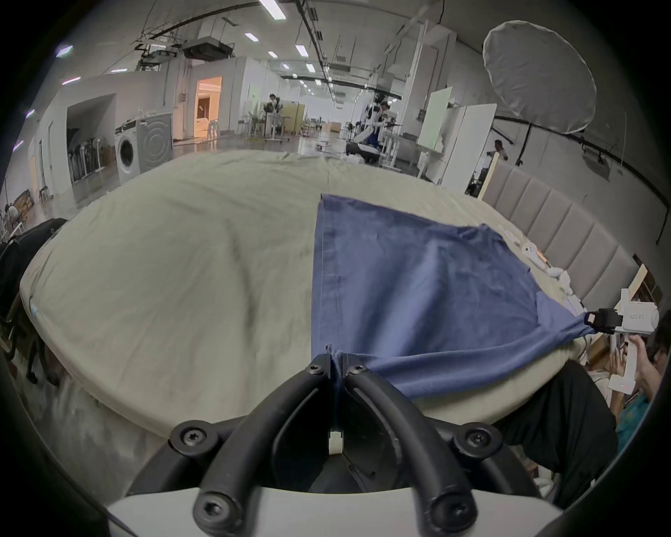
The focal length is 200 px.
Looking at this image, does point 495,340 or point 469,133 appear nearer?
point 495,340

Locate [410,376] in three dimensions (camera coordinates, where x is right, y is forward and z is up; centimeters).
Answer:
(6.3, 14.4, -9.0)

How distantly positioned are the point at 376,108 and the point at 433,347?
14.080ft

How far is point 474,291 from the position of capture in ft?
0.860

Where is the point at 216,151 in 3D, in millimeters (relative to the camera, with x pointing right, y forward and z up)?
(-654, 836, 643)

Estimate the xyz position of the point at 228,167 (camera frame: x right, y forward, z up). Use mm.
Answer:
(-389, 592, 368)

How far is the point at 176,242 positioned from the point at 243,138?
628.5 cm

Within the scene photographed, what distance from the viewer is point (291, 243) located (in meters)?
0.300

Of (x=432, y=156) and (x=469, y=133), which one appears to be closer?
(x=469, y=133)

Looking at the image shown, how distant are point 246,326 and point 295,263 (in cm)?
11.2

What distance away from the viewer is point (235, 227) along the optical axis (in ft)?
1.005

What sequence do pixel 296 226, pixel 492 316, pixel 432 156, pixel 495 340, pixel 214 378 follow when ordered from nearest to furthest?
pixel 214 378 → pixel 495 340 → pixel 492 316 → pixel 296 226 → pixel 432 156

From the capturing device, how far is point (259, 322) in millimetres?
187

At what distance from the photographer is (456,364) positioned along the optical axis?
6.03 inches

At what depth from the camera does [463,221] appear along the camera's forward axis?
599mm

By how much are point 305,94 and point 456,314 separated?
783.1 centimetres

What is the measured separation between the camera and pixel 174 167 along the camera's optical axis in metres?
0.596

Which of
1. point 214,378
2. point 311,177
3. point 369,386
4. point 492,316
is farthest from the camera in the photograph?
point 311,177

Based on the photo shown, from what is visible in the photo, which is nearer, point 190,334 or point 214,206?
point 190,334

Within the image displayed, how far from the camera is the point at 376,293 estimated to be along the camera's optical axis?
8.85 inches

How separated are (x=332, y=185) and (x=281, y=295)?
43.7 cm

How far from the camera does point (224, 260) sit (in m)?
0.244

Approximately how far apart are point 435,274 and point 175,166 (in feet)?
3.351
